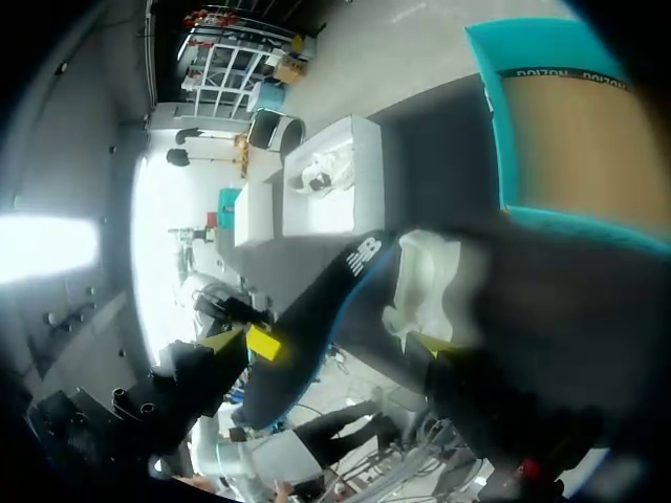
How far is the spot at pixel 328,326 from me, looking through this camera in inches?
approximately 7.3 inches
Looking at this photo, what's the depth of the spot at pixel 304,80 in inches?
approximately 93.0 inches
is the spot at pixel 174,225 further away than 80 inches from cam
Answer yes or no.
yes
